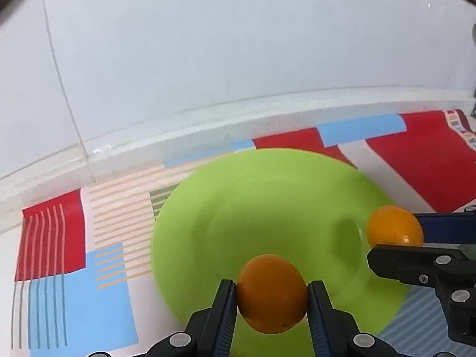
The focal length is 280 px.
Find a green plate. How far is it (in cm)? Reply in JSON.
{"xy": [303, 207], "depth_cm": 26.0}
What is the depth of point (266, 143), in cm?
31.4
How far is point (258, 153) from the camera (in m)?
0.292
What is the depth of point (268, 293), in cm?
10.7
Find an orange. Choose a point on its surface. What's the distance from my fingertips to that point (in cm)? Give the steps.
Where the fingertips would meet: pixel (270, 289), depth ≈ 13.1 cm
Orange: pixel (270, 287), depth ≈ 10.8 cm
Ahead = object depth − fingertip depth = 10.8 − 13.1 = -2.3 cm
Right of the fingertips ≈ 0.0 cm
Down from the fingertips ≈ -0.7 cm
Total distance = √(ahead² + right² + down²) = √((-2.3)² + 0.0² + (-0.7)²) = 2.4 cm
